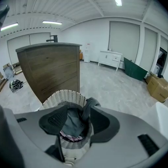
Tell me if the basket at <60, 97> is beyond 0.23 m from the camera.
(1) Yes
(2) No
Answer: (1)
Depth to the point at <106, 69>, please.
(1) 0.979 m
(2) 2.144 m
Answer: (2)
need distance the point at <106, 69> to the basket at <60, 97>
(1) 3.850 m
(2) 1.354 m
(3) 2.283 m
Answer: (3)
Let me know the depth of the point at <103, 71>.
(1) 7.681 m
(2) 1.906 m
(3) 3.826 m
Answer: (2)
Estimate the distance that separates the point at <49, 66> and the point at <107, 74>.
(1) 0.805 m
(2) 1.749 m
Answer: (2)
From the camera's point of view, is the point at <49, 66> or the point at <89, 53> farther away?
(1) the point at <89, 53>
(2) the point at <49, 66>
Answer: (1)
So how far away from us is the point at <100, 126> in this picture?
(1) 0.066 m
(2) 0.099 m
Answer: (1)
